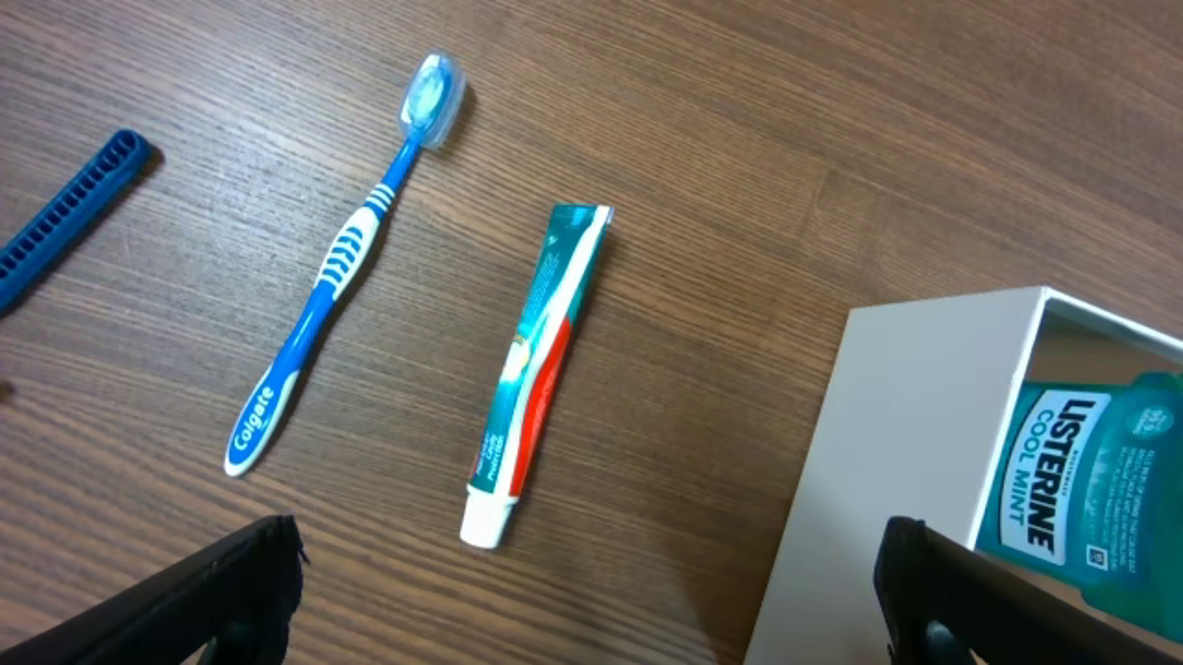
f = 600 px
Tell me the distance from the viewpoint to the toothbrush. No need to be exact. 23 centimeters.
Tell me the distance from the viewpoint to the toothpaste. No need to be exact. 23 centimeters.
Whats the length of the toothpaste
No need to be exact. 14 centimeters, roughly.
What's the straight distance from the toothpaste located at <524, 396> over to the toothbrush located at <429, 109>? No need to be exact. I'd say 12 centimeters.
